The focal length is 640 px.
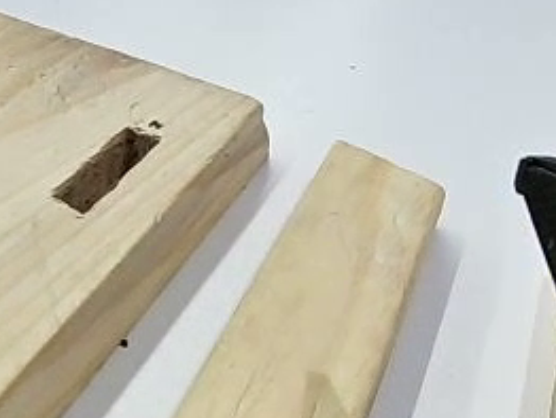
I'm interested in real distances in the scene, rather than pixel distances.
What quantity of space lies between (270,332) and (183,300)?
3.9 cm

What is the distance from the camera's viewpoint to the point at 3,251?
159 millimetres

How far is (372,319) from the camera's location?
157 millimetres

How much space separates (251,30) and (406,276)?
159 mm

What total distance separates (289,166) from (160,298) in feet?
0.222

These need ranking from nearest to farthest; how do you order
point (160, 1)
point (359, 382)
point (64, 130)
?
point (359, 382) → point (64, 130) → point (160, 1)

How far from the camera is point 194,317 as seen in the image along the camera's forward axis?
0.179 m

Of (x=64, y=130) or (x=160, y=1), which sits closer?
(x=64, y=130)

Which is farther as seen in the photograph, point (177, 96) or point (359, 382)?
point (177, 96)

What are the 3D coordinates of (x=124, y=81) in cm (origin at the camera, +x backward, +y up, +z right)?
(-20.9, 4.3, -5.2)

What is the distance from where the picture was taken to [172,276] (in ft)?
0.612

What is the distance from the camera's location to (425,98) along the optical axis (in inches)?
9.94

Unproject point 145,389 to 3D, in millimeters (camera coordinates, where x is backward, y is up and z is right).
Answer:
(-164, -45, -33)

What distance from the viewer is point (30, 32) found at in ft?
0.752

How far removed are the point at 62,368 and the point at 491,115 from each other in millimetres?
175

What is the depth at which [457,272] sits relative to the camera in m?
0.195

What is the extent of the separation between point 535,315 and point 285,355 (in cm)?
7.8

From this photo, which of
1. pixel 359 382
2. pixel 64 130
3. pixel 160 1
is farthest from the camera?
pixel 160 1

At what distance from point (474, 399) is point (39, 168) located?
5.09 inches

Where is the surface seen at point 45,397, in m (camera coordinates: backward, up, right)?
(-0.148, -0.043, -0.054)

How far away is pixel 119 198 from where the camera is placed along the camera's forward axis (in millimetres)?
173

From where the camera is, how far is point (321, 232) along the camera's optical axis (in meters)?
0.173
